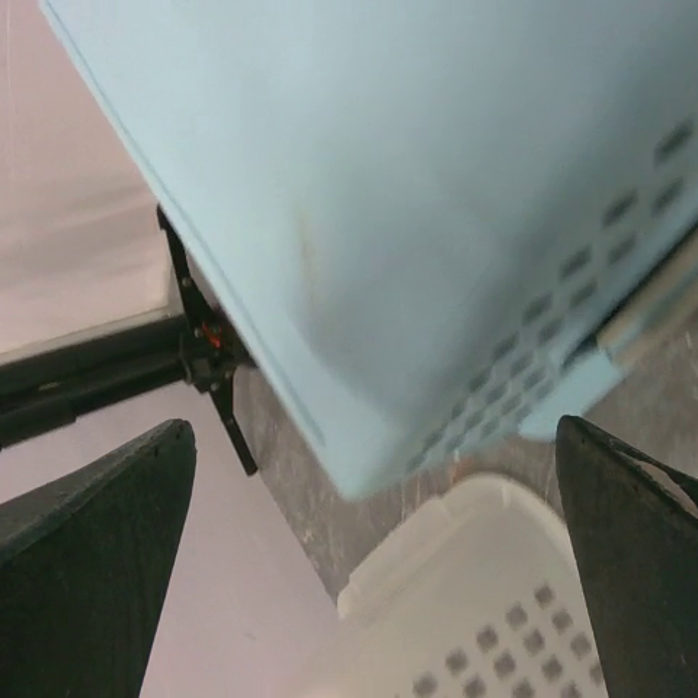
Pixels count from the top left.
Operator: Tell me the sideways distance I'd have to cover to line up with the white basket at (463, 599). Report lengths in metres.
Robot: 0.032 to the right
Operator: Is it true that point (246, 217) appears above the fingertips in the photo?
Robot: yes
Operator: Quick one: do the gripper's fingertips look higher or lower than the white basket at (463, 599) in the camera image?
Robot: higher
